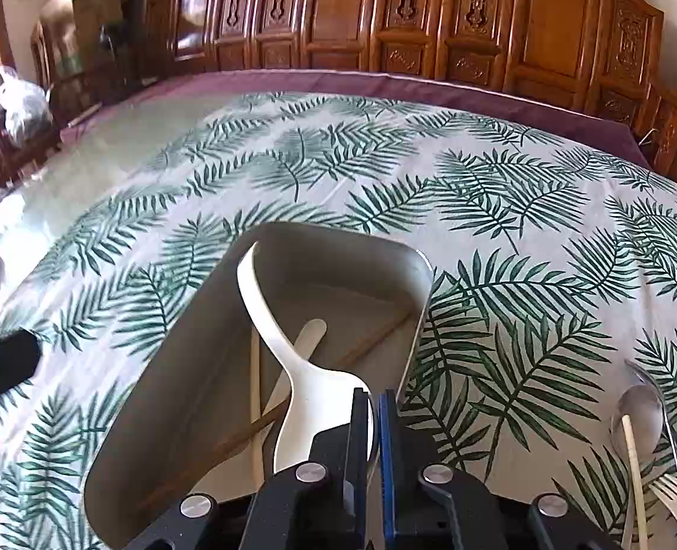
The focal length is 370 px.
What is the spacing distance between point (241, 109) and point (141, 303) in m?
0.42

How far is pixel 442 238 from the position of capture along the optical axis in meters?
0.30

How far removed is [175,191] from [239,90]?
32.30 inches

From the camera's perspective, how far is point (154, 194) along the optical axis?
38.8cm

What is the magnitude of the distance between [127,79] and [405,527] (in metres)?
1.94

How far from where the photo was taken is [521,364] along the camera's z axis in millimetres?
207

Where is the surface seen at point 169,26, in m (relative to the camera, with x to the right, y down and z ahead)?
(-0.816, -1.181, 1.298)

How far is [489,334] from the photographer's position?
8.83 inches

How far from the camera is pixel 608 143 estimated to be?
2.335 ft

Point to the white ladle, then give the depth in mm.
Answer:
(279, 343), 165 mm

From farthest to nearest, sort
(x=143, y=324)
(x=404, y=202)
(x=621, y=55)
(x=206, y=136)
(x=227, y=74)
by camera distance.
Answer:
1. (x=227, y=74)
2. (x=621, y=55)
3. (x=206, y=136)
4. (x=404, y=202)
5. (x=143, y=324)

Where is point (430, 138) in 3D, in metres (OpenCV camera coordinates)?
(0.112, -0.175, 0.433)

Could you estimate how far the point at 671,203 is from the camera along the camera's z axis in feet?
1.12

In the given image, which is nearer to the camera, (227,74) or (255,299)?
(255,299)

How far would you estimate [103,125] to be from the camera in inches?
26.40

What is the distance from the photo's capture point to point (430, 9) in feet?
3.00

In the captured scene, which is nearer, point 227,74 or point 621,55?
point 621,55

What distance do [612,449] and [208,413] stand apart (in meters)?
0.25
